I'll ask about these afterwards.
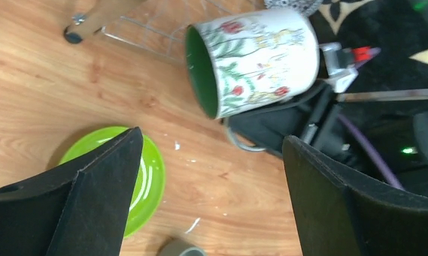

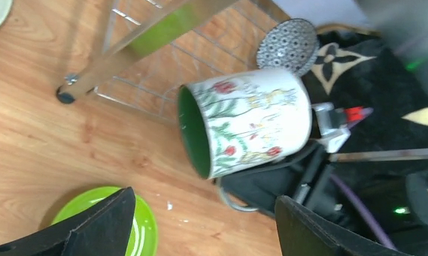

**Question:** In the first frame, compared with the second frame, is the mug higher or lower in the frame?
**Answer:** higher

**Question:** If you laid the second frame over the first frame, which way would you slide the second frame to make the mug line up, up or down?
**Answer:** up

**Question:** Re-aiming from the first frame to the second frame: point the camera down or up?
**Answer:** up

